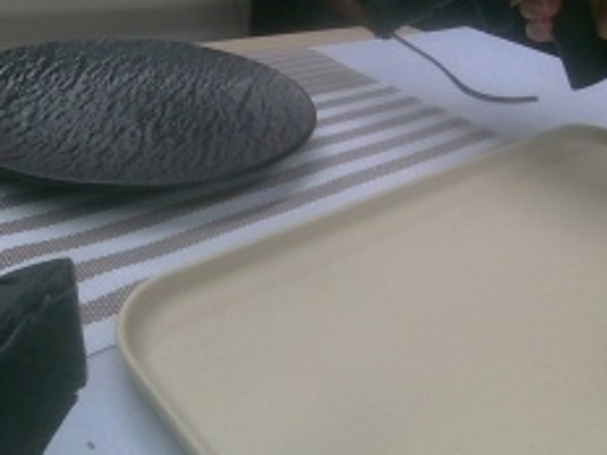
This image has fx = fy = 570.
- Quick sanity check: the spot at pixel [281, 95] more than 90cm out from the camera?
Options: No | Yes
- No
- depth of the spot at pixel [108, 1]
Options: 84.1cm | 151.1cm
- 151.1cm
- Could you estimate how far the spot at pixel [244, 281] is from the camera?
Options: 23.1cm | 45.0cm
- 23.1cm
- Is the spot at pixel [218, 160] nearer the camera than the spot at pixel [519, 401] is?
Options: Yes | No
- No
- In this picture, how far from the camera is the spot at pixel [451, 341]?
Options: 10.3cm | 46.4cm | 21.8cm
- 21.8cm
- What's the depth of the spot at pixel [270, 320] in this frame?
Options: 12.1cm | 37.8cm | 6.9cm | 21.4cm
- 21.4cm
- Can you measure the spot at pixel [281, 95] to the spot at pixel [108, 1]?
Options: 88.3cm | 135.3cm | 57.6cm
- 135.3cm
